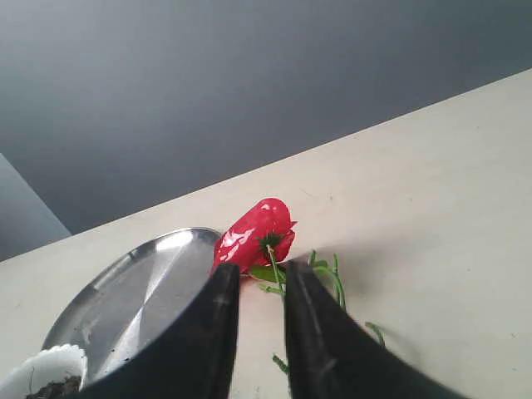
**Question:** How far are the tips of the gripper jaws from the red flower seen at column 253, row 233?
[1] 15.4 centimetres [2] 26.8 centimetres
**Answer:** 2

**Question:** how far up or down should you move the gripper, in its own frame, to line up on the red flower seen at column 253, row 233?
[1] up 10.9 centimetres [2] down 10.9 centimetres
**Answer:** 2

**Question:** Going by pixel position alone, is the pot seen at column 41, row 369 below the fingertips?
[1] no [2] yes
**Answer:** 2

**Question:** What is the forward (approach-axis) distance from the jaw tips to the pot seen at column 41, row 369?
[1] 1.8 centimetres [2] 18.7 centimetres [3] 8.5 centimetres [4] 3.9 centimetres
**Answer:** 2

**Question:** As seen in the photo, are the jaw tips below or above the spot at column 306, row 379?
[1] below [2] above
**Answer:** 2

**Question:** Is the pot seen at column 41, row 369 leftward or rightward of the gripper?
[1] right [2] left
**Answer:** 2

